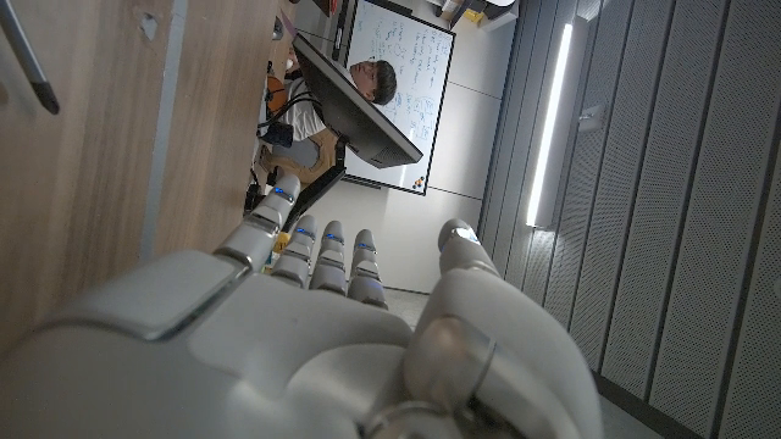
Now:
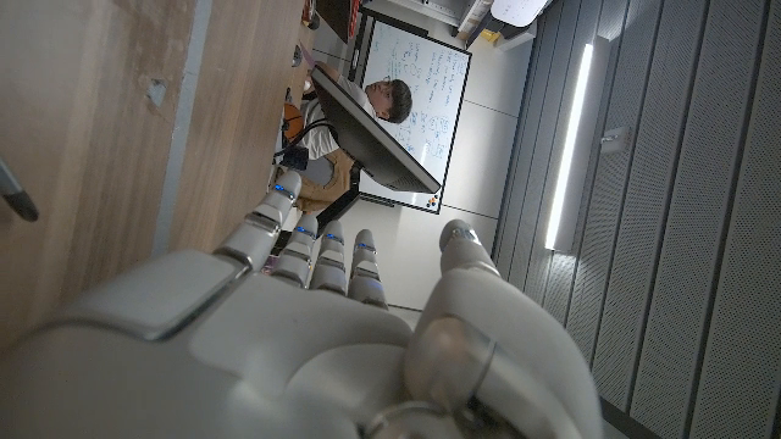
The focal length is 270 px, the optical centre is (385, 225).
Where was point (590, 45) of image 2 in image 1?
[569, 25]
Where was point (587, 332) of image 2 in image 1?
[564, 304]
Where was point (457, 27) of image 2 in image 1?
[440, 6]
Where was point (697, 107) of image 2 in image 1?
[666, 84]
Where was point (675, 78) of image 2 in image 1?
[647, 57]
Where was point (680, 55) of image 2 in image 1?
[652, 34]
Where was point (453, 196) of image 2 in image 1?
[439, 178]
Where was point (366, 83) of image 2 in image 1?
[350, 63]
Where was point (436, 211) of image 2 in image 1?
[422, 193]
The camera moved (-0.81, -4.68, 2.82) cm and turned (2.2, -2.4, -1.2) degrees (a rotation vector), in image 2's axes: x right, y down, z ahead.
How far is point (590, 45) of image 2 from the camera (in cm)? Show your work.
Match in image 1: (569, 25)
Lens distortion: small, but non-square pixels can throw off triangulation
Depth ≈ 161.2 cm
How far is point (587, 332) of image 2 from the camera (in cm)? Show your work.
Match in image 1: (564, 304)
Lens distortion: small, but non-square pixels can throw off triangulation
Depth ≈ 144.6 cm
